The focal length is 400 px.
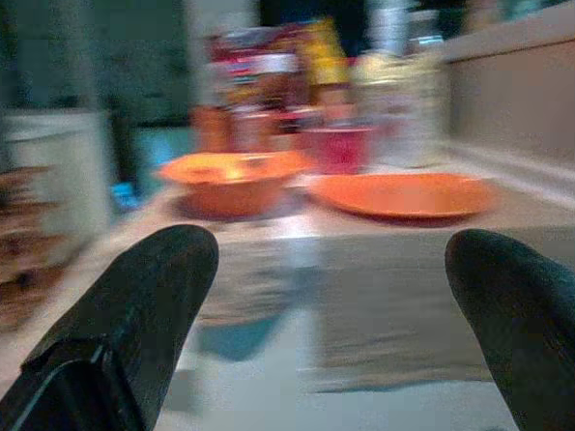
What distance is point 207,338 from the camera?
456mm

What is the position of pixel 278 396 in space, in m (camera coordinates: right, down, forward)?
(-0.010, 0.223, 0.488)

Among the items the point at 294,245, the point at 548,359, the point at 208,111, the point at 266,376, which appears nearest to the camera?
the point at 548,359

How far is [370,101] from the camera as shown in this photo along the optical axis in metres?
0.74

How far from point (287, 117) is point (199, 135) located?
18.7 cm

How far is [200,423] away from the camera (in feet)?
1.63

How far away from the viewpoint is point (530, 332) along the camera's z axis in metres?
0.07

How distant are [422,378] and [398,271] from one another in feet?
0.54

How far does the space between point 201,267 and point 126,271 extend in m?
0.02

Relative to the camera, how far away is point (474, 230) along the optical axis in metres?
0.09

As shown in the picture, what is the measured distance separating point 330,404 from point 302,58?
2.002 feet

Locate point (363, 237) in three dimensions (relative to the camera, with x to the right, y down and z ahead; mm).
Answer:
(78, 22, 400)

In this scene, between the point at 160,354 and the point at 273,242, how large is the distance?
325 mm

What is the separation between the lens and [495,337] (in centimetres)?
8.0

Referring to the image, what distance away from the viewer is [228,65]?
753 mm

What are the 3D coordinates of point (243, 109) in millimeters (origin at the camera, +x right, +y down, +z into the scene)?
(-87, -209, 778)

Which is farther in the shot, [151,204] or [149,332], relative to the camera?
[151,204]

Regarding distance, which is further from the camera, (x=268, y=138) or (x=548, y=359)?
(x=268, y=138)

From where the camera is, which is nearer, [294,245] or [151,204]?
[294,245]

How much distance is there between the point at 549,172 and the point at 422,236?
0.25m

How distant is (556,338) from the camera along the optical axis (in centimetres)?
6.1

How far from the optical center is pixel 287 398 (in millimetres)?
489

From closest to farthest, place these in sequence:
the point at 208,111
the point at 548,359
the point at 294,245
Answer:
1. the point at 548,359
2. the point at 294,245
3. the point at 208,111
